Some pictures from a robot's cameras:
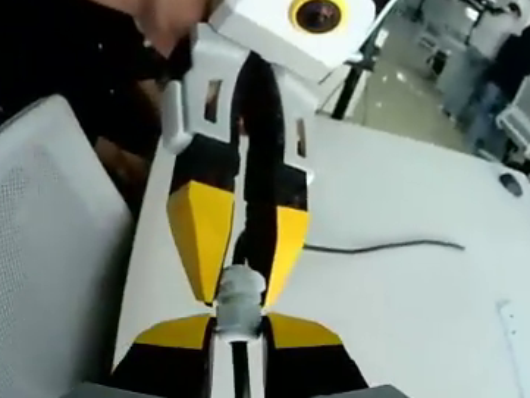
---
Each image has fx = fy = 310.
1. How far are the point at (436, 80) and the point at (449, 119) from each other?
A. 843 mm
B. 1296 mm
A.
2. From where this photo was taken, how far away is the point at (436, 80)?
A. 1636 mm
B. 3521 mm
B.
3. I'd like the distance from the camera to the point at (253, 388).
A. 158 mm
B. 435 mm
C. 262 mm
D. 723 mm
C.
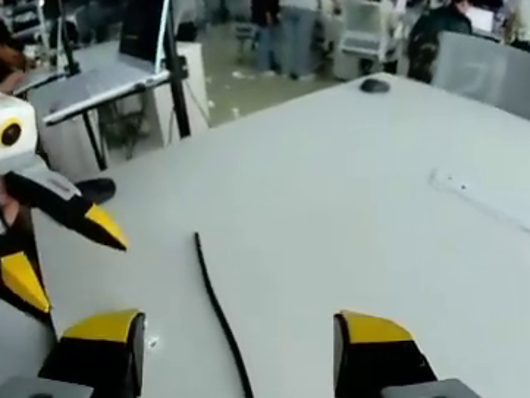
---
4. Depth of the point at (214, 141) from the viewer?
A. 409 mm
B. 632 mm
B.
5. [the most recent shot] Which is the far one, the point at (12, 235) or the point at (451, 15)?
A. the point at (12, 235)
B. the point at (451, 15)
B.
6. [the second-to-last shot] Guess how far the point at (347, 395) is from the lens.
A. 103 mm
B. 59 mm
B.
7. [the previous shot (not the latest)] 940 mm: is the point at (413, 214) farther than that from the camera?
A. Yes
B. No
B.
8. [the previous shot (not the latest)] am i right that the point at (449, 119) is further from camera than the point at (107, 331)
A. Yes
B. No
A.
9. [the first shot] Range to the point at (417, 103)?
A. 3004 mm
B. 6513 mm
A.
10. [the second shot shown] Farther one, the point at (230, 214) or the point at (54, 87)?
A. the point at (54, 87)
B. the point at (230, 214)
A.
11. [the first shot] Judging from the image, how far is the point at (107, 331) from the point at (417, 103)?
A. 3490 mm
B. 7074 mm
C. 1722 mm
A.
